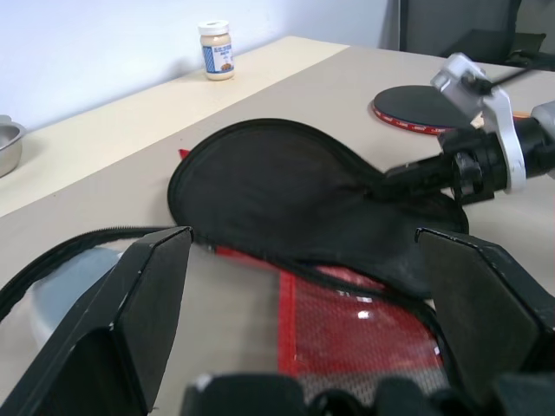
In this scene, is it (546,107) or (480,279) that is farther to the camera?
(546,107)

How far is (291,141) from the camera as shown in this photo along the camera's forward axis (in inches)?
15.32

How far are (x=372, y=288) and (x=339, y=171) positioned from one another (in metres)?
0.15

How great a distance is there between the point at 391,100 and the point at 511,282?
1.764 feet

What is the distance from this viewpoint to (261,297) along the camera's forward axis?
0.895ft

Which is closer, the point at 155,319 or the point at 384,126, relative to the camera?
the point at 155,319

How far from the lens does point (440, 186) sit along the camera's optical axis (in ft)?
0.97

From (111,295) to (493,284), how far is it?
76 mm

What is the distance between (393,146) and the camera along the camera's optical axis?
0.46m

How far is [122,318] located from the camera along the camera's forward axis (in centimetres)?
5.9

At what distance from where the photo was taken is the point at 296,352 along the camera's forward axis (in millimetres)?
220

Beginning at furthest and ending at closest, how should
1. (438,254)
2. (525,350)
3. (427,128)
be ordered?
(427,128) > (438,254) > (525,350)

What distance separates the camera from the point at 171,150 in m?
0.47

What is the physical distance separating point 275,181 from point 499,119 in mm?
199

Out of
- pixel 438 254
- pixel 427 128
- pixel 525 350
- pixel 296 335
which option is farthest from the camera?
pixel 427 128

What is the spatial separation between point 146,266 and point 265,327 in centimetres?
20.0

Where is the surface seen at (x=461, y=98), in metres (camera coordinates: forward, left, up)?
(0.282, -0.154, 0.092)

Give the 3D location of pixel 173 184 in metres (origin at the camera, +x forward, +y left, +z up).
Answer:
(0.336, 0.101, 0.024)

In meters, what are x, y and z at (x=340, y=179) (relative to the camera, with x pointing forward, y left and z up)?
(0.355, -0.066, 0.030)

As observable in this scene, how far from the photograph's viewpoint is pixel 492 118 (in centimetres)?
25.9

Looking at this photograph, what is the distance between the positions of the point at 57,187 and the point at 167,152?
0.14 metres

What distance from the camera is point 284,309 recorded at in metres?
0.24
